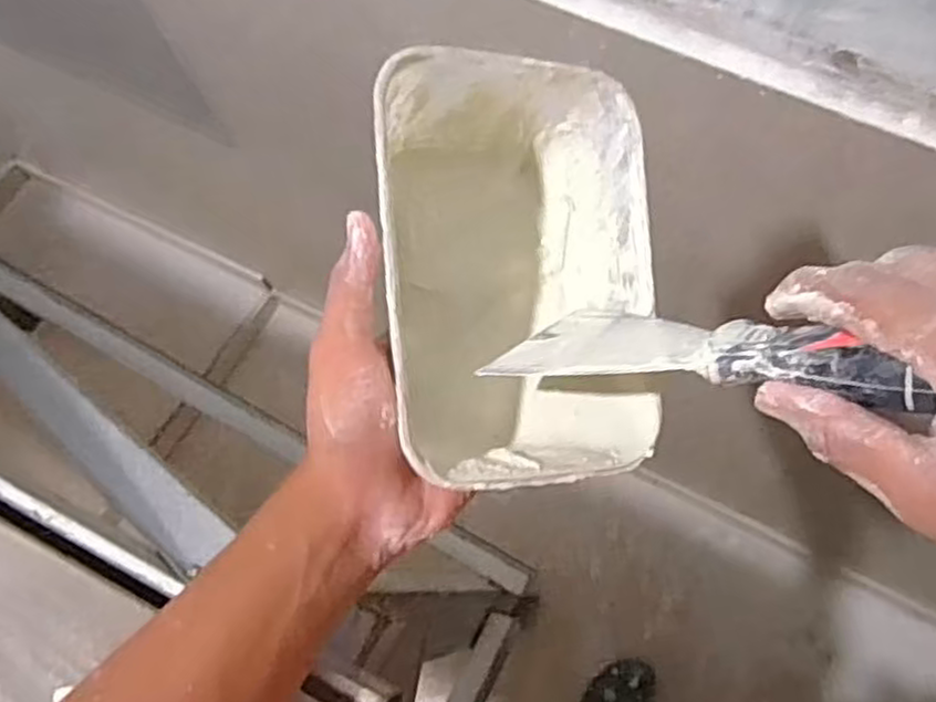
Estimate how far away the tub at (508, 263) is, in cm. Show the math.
Edges: (502, 54), (537, 488)
Actual size ~ 19.7 cm
Size in pixels = sqrt((537 - 502)**2 + (488 - 54)**2) = 435 px
Focal length ~ 810 px
Distance = focal length * actual size / size in pixels = 810 * 19.7 / 435 = 36.7 cm
